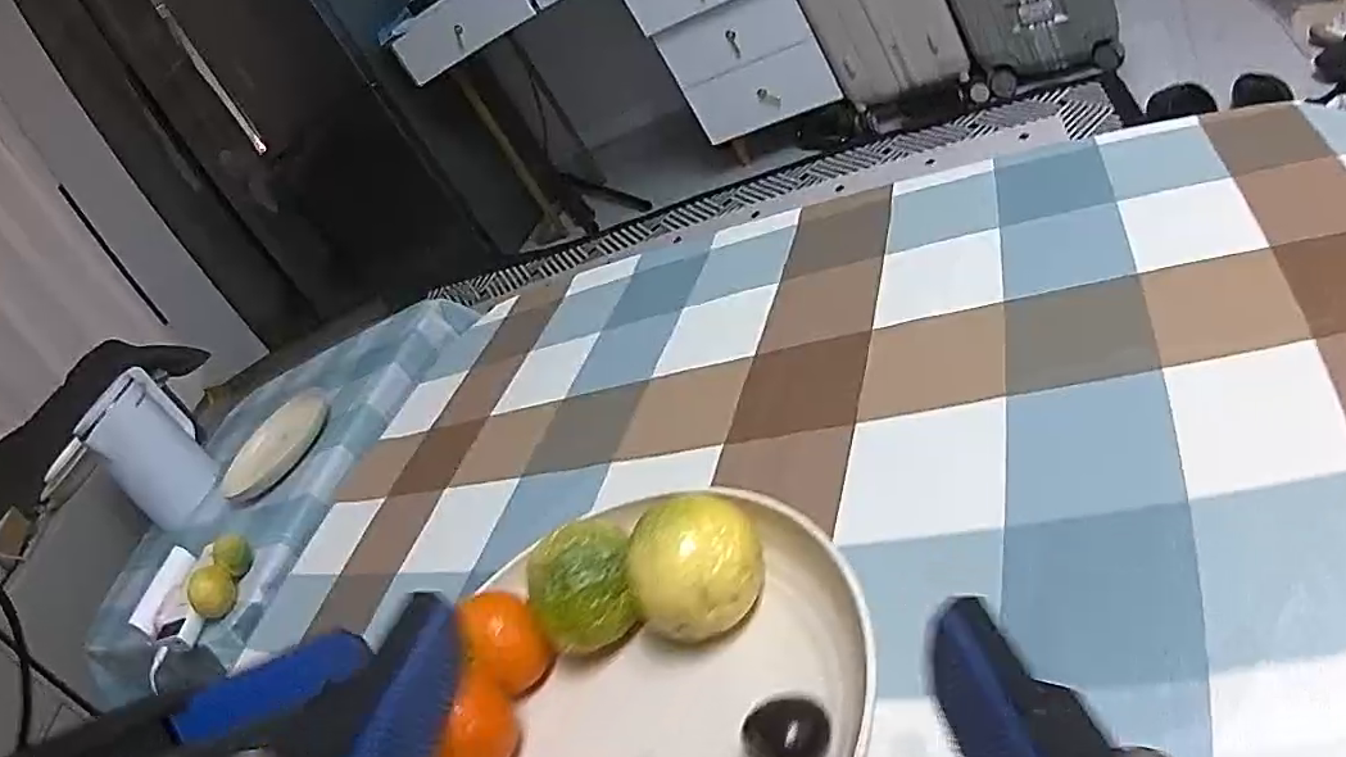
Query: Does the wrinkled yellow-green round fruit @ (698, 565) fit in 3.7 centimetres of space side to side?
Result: no
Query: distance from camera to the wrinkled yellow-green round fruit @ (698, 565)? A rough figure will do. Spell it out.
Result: twenty-six centimetres
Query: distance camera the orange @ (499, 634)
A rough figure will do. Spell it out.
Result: twenty-nine centimetres
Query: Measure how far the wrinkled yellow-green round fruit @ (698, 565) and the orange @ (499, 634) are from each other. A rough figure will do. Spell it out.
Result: nine centimetres
